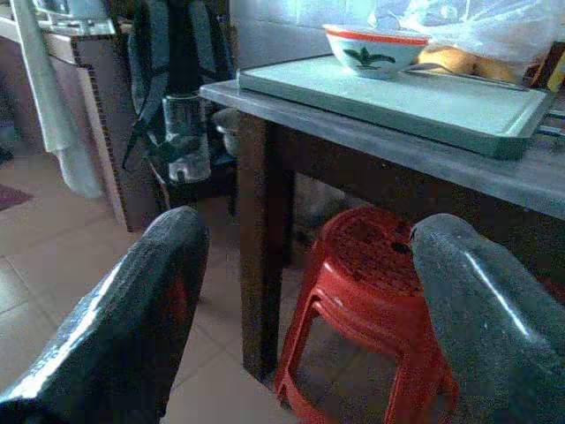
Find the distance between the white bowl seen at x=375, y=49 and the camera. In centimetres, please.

About 46.5 cm.

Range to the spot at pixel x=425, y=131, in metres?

0.348 m or so.

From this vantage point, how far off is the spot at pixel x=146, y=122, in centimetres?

It's about 95.7 cm away.

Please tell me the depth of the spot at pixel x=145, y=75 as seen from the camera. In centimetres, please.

It's 96.2 cm away.

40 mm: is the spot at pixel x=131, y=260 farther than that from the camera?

yes

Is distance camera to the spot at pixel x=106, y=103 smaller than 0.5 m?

no

